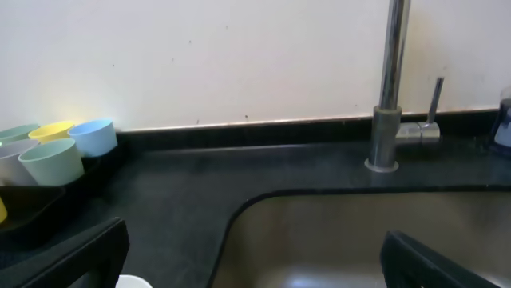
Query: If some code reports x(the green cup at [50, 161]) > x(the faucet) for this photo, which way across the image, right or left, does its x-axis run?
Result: left
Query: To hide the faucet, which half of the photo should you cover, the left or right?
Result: right
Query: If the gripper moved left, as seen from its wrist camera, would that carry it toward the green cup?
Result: yes
